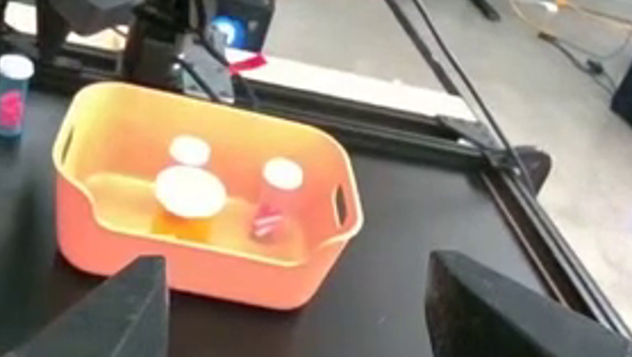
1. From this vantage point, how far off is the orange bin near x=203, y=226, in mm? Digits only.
475
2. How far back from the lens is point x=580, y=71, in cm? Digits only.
399.7
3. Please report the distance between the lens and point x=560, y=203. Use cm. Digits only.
264.8
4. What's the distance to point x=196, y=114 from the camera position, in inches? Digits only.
21.5
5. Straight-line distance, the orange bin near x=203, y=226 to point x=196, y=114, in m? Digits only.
0.108
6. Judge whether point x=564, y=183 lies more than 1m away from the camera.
Yes
